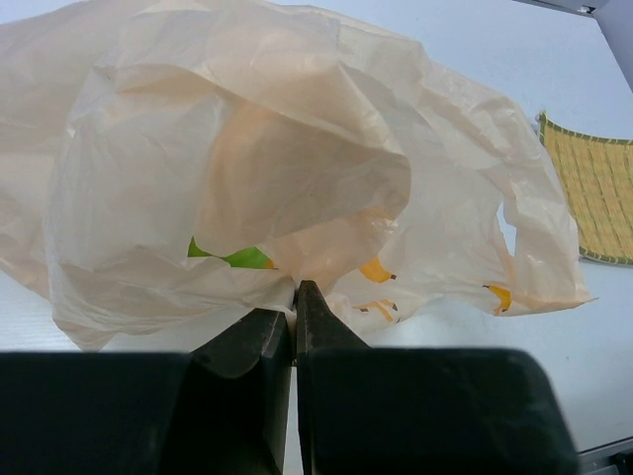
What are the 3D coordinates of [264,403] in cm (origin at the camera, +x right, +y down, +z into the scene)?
(-0.9, 3.0, 7.3)

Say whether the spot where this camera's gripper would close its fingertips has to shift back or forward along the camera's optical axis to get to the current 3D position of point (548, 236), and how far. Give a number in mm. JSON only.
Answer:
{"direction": "forward", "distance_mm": 107}

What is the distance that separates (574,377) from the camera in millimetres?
432

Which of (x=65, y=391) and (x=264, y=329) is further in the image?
(x=264, y=329)

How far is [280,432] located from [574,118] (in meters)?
0.705

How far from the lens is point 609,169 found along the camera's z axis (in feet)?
1.888

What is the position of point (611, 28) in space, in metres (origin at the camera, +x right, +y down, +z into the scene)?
(0.584, -0.420, 0.747)

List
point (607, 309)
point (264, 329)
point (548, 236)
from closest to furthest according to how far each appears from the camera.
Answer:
point (264, 329) < point (548, 236) < point (607, 309)

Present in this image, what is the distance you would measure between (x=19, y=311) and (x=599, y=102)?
84.7 centimetres

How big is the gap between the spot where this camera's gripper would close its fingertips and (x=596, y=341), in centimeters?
47.7

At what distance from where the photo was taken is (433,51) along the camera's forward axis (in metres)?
0.568

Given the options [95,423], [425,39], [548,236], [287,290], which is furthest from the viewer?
[425,39]

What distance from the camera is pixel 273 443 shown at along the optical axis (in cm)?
8.6

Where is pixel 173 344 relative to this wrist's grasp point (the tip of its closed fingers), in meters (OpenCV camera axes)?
(-0.109, 0.067, 0.170)

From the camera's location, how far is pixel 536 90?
0.605m

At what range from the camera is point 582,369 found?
0.439m

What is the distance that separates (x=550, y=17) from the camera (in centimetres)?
69.9

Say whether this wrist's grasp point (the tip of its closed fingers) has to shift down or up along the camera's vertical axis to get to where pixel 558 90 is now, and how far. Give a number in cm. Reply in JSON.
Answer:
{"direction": "up", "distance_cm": 26.6}

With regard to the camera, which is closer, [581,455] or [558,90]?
[581,455]

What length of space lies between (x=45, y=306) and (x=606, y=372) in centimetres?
58.7

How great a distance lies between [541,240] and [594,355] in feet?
0.964

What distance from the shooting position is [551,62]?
2.120 ft

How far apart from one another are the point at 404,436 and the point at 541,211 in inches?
10.67

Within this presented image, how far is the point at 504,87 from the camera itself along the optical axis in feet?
1.920

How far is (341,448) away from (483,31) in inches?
29.47

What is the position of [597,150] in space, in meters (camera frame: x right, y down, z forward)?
(0.437, -0.142, 0.582)

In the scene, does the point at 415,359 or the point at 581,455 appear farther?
the point at 581,455
